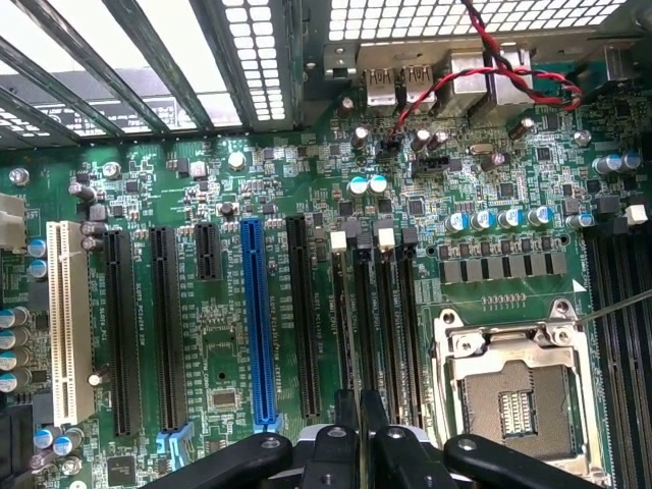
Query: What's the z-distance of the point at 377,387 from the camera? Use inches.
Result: Maybe 7.2in.
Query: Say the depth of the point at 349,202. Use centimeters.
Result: 19.1cm or so.
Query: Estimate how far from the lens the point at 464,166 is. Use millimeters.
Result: Depth: 195mm.
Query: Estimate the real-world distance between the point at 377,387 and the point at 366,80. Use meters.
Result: It comes to 0.139m.
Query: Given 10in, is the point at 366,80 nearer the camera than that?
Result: yes
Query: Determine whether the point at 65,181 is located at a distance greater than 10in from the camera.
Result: no
